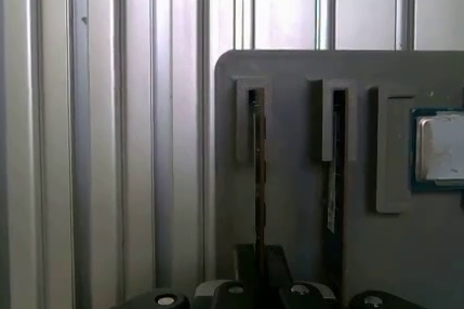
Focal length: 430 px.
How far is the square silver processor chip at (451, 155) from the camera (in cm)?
19.7
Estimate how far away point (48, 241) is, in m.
0.21
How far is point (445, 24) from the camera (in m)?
0.21
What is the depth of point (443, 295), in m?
0.21
